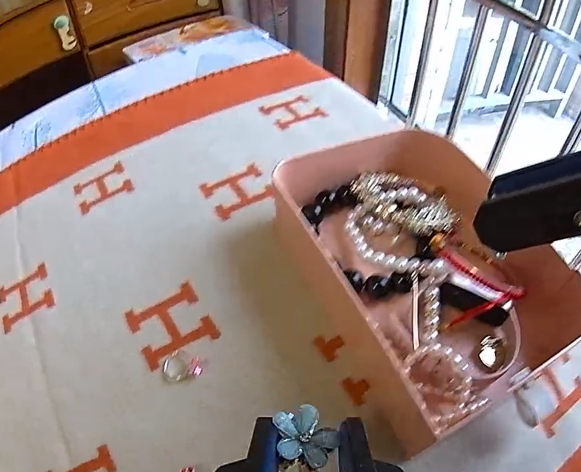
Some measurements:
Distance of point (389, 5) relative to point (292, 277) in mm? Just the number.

759

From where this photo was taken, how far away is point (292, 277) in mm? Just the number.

249

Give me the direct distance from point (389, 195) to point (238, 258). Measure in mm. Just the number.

104

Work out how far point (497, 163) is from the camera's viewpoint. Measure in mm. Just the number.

678

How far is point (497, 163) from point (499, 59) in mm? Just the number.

812

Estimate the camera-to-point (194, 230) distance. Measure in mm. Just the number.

275

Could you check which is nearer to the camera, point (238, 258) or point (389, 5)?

point (238, 258)

